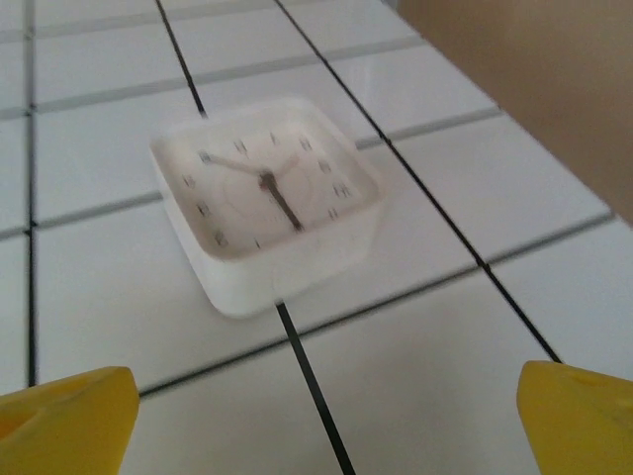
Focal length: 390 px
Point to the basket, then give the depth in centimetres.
I can't find the basket in this picture.
Find a white clock and give the pixel.
(x=267, y=198)
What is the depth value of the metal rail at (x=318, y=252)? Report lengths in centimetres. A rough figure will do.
The camera can't see the metal rail from here.
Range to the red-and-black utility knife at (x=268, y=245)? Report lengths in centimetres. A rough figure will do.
There isn't a red-and-black utility knife in this view.
I'd like the distance from the camera to the spot at (x=409, y=319). Report lengths in centimetres. A rough figure will do.
18 cm.
Give me the depth of the spot at (x=630, y=270). Report lengths in centimetres. A rough figure will do.
20 cm.
